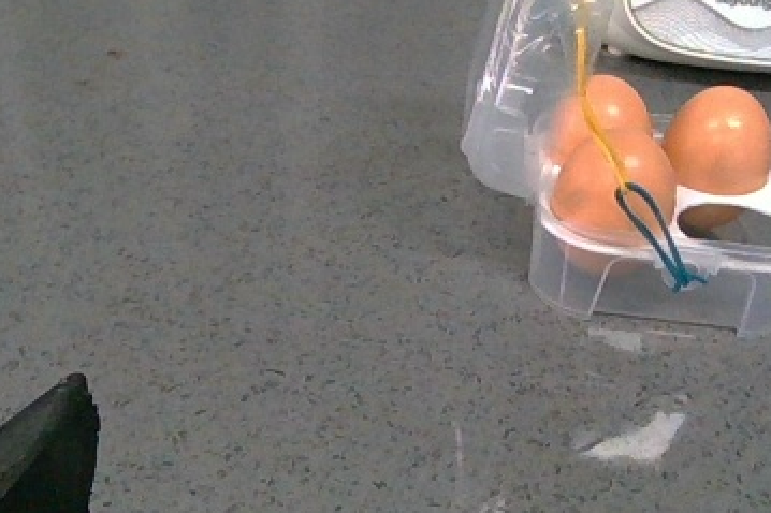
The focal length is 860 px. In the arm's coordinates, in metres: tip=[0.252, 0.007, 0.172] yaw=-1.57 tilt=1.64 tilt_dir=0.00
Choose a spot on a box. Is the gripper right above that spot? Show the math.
Box: pixel (733, 288)
Where the gripper would land: below the picture
Offset right in the picture: about 0.122 m
Offset up in the picture: about 0.177 m
Picture right, in the arm's axes = (cos(yaw), sin(yaw)) = (cos(-1.57), sin(-1.57)) = (0.001, -1.000)
Picture up, in the arm's axes = (-sin(yaw), cos(yaw)) = (1.000, 0.001)
Move = offset right * picture right + offset up * picture up = 0.122 * (0.001, -1.000) + 0.177 * (1.000, 0.001) = (0.177, -0.122) m
Goal = tip + move = (0.252, 0.007) + (0.177, -0.122) = (0.429, -0.115) m
Distance to move = sqrt(0.177^2 + (-0.122)^2) = 0.215 m
Lined up (within 0.02 m)? 0.215 >= 0.02, so no
